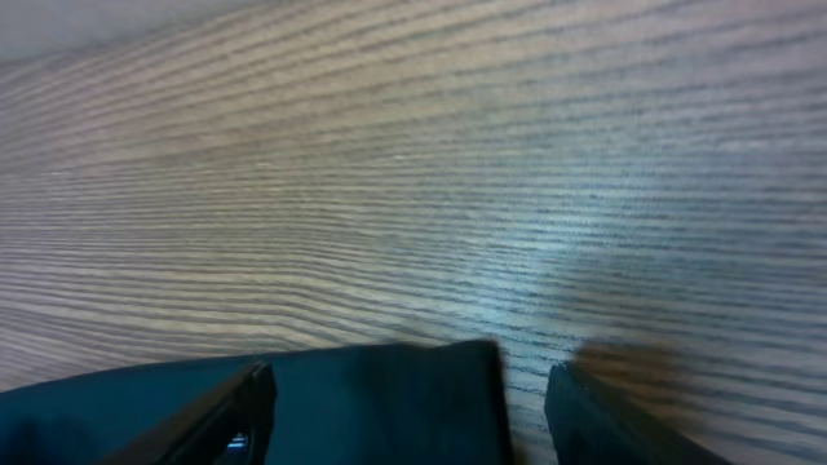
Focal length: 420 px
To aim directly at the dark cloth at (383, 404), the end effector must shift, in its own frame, down.
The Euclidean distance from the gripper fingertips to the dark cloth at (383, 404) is 49 mm.
